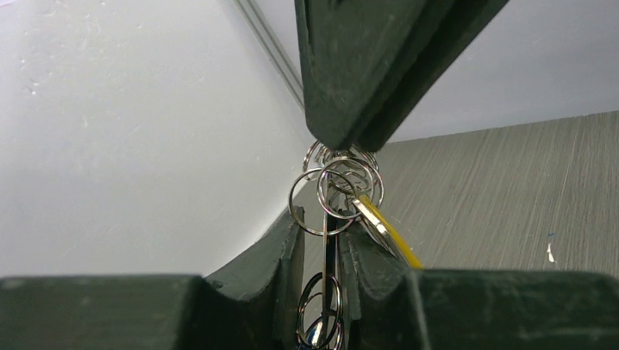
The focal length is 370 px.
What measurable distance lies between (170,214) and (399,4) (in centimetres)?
70.8

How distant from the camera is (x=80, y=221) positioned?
62.3 cm

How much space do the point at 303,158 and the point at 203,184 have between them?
0.277 metres

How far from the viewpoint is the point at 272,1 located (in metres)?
0.807

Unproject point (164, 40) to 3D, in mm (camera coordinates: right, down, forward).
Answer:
(-281, -261, 728)

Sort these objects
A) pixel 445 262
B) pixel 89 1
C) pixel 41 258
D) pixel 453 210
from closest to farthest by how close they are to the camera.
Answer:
pixel 445 262
pixel 453 210
pixel 41 258
pixel 89 1

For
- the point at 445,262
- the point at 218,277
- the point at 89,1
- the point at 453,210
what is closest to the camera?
the point at 218,277

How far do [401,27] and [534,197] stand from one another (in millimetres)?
499

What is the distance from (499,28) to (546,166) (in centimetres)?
23.4

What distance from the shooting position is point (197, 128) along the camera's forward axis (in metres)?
0.765

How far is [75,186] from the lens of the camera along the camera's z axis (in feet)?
2.040

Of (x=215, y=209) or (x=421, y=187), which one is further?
(x=215, y=209)

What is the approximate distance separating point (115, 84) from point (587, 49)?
76.8cm

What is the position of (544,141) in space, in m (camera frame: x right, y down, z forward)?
(0.365, -0.052, 0.559)

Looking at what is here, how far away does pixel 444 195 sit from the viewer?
23.17 inches

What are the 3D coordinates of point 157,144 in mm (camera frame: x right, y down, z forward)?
(-285, -58, 710)

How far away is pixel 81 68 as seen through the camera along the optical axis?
2.089 ft

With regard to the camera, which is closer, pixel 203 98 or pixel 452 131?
pixel 452 131

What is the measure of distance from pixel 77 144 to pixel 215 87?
283 millimetres

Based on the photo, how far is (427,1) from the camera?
0.074 m

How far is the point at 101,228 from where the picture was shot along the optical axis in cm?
64.2

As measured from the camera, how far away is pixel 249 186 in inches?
32.87

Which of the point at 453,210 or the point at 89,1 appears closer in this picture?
the point at 453,210
